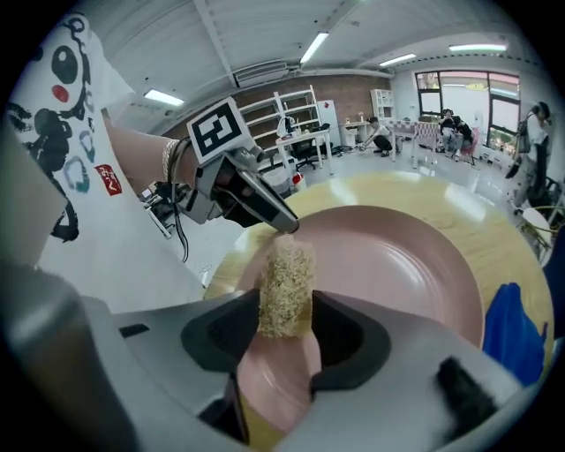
What's the distance from my viewpoint to the spot at (x=321, y=190)?
Answer: 326 millimetres.
What's the distance from my viewpoint to the spot at (x=285, y=156)?
Answer: 1983 millimetres.
What's the distance from my viewpoint to the spot at (x=362, y=156)?
Answer: 2699 millimetres.
What's the distance from my viewpoint to the spot at (x=274, y=131)?
Answer: 3280 millimetres.
What's the distance from my viewpoint to the spot at (x=235, y=267)?
Answer: 222 millimetres.
What's the distance from my viewpoint to the spot at (x=210, y=192)?
Answer: 154 millimetres.
Estimate how far from the lens the spot at (x=237, y=115) is.
Answer: 124 millimetres.
